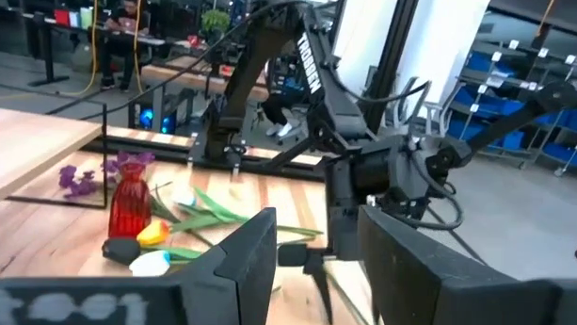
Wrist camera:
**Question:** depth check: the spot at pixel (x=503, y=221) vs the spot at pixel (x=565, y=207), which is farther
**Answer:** spot at pixel (x=565, y=207)

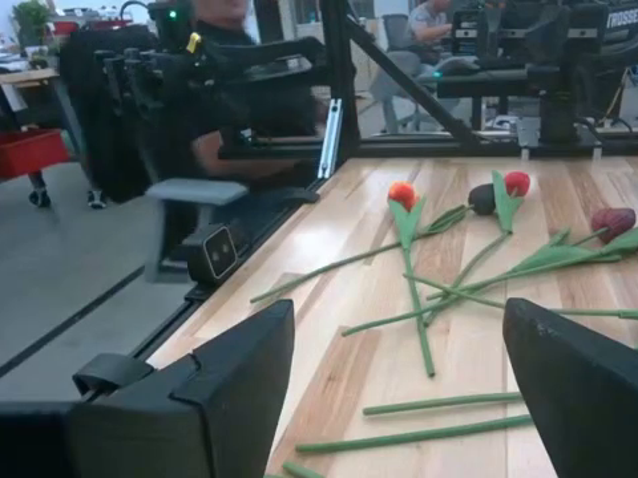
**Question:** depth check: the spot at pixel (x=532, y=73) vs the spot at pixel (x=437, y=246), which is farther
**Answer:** spot at pixel (x=532, y=73)

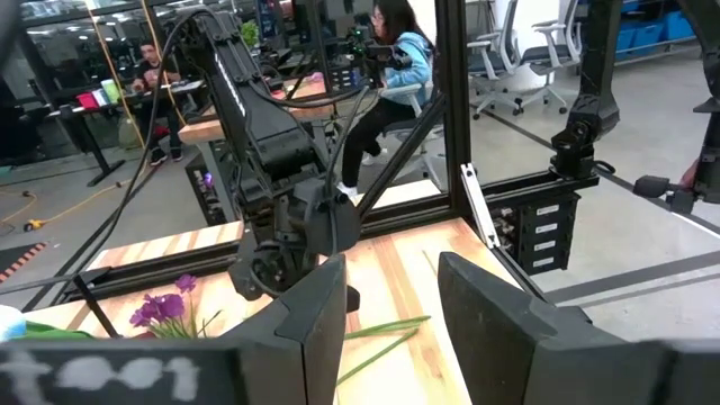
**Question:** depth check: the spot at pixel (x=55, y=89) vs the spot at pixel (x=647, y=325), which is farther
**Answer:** spot at pixel (x=55, y=89)

